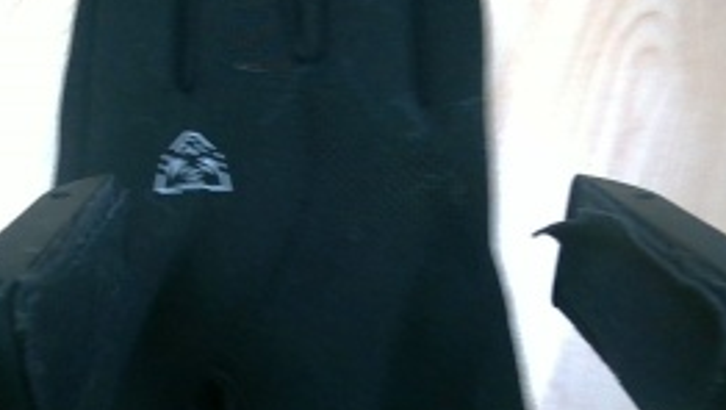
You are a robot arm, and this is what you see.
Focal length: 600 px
I want to know how far the glove near 297,101 is from the camera. Answer in inches. -> about 6.3 in
Can you tell how far the surface at 253,203 is from the camera (inches)? -> about 5.7 in
Depth to the surface at 126,150, please. Answer in inches. -> about 5.6 in
I'm trying to figure out if the surface at 469,54 or the surface at 245,344 is closer to the camera. Which? -> the surface at 245,344
Of the surface at 120,106 and the surface at 647,103, is the latter farther from the camera? Answer yes or no. -> yes
Can you tell how far the surface at 51,103 is from the camera (inches)? -> about 6.0 in
Compute the norm of the vector from the glove near 297,101 to the surface at 469,54. Answer in inches. -> about 2.0 in
What's the straight distance from the surface at 126,150 over to the surface at 253,203 (inches)? -> about 1.3 in
